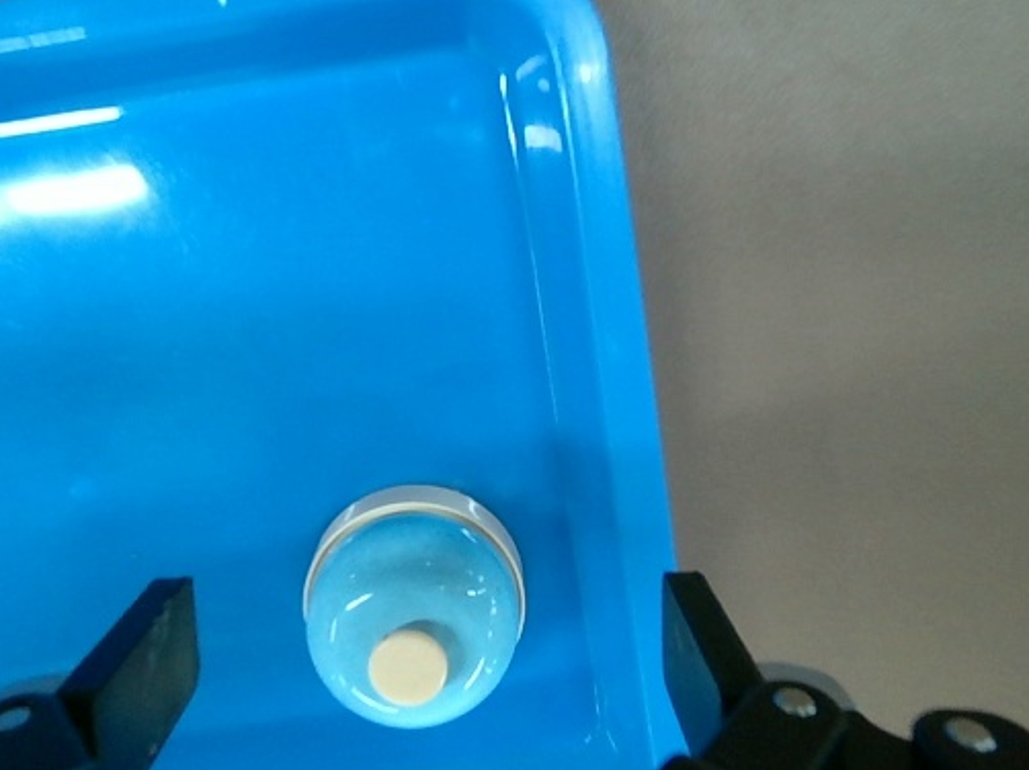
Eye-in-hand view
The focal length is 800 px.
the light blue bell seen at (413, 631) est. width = 0.060 m
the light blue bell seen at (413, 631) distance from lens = 0.201 m
